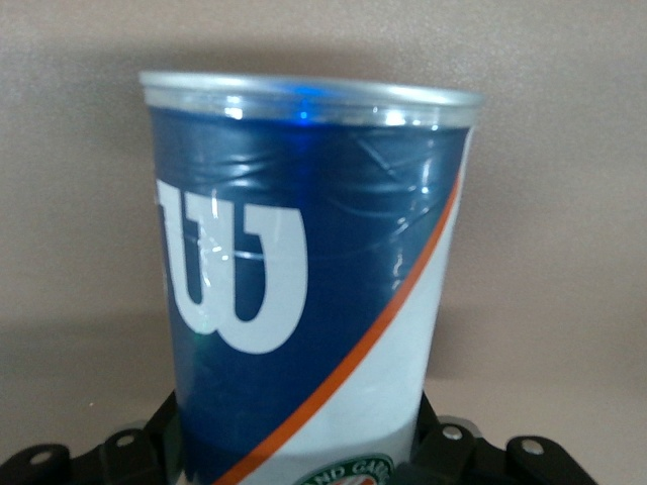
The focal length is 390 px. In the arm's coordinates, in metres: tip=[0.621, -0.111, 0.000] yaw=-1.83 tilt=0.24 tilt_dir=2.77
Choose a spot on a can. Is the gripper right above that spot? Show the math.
Can: pixel (303, 264)
Where the gripper would land: (300, 378)
Error right in the picture ≈ 0.007 m
Error up in the picture ≈ 0.077 m
Picture right, in the arm's axes = (cos(yaw), sin(yaw)) = (cos(-1.83), sin(-1.83)) = (-0.256, -0.967)
Picture up, in the arm's axes = (-sin(yaw), cos(yaw)) = (0.967, -0.256)
Move = error right × picture right + error up × picture up = 0.007 × (-0.256, -0.967) + 0.077 × (0.967, -0.256) = (0.073, -0.026) m
Target = tip + move = (0.621, -0.111) + (0.073, -0.026) = (0.694, -0.137) m
Distance to move = √(0.073² + (-0.026)²) = 0.077 m
Lined up (within 0.02 m)? 0.077 ≥ 0.02, so no
